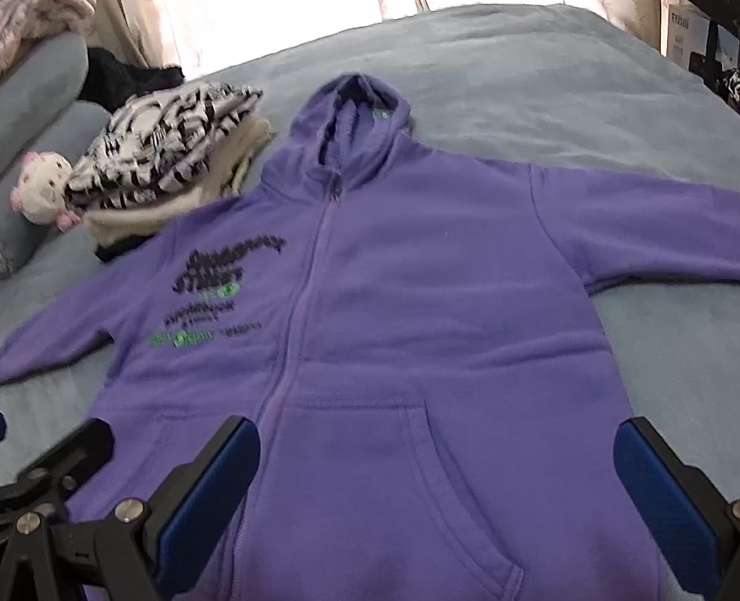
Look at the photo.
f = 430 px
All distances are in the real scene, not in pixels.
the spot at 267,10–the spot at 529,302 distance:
1402 mm
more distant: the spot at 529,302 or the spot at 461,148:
The spot at 461,148
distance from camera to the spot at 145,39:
1190 mm
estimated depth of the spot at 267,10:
1173 mm
